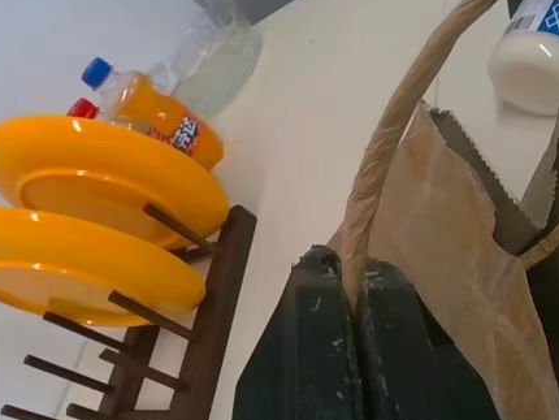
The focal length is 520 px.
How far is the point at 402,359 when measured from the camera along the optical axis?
63 millimetres

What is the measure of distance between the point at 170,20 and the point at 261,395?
2.435 feet

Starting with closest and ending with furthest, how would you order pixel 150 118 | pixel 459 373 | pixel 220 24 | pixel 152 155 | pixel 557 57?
1. pixel 459 373
2. pixel 557 57
3. pixel 152 155
4. pixel 150 118
5. pixel 220 24

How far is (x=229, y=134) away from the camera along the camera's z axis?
0.566 meters

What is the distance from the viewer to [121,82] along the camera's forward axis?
1.592 ft

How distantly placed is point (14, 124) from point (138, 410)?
23.3 centimetres

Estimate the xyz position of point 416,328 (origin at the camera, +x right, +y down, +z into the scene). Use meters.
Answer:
(0.018, 0.016, 0.068)

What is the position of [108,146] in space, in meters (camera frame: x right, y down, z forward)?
(-0.112, -0.041, 0.341)

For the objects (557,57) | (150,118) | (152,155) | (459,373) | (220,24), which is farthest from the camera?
(220,24)

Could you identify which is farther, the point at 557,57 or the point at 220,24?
the point at 220,24

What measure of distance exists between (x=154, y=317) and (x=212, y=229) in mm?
95

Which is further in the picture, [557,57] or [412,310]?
[557,57]

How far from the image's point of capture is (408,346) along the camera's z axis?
0.065 metres

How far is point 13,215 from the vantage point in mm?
297

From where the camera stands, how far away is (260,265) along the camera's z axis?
16.14 inches

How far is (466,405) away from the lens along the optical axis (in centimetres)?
6.0

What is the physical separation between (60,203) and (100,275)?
89mm

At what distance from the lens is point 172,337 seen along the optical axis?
0.433 meters

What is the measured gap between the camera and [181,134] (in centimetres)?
51.0

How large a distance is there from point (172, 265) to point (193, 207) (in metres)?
0.063

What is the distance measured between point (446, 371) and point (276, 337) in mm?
22

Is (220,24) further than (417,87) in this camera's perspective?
Yes

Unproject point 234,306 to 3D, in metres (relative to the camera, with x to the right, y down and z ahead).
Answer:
(-0.035, 0.076, 0.401)
